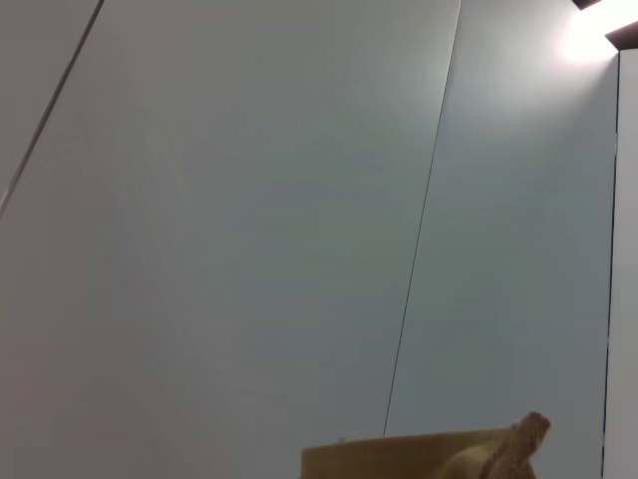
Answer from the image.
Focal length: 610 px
please estimate depth for pixel (467, 93)
[cm] Answer: about 82.7 cm
please estimate depth for pixel (494, 344)
[cm] Answer: about 75.8 cm
please estimate depth for pixel (502, 356)
[cm] Answer: about 76.0 cm
please estimate depth for pixel (541, 389)
[cm] Answer: about 78.0 cm
please estimate depth for pixel (351, 53)
[cm] Answer: about 71.2 cm
please estimate depth for pixel (67, 401)
[cm] Answer: about 47.0 cm
